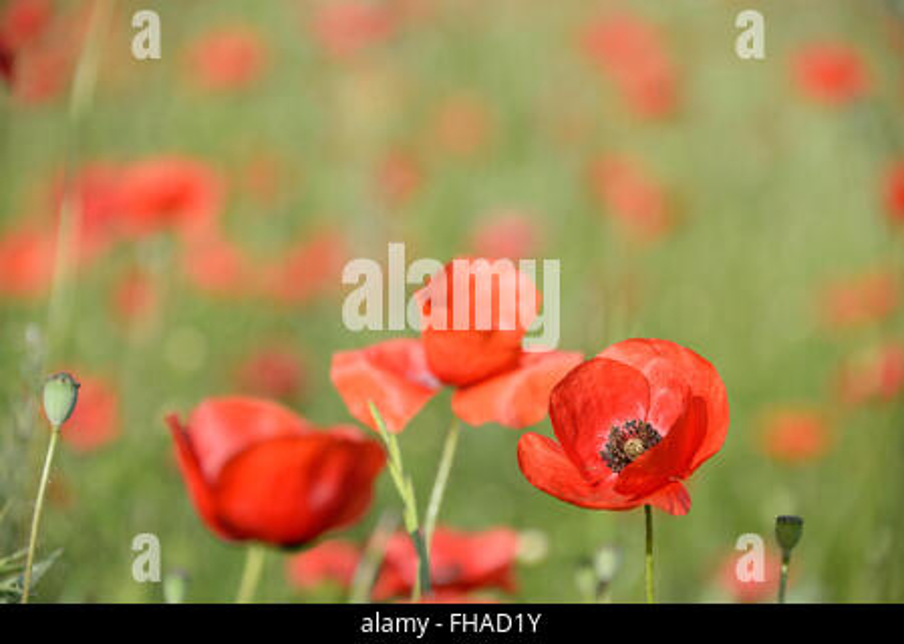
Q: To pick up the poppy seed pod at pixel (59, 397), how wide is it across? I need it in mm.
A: around 10 millimeters
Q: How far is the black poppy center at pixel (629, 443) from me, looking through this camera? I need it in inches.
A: around 21.2 inches
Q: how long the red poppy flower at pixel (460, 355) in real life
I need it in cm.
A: around 7.9 centimeters
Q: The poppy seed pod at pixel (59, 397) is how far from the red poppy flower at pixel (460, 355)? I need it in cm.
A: around 12.8 centimeters
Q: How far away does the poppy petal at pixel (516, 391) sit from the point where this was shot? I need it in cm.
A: around 54.1 centimeters
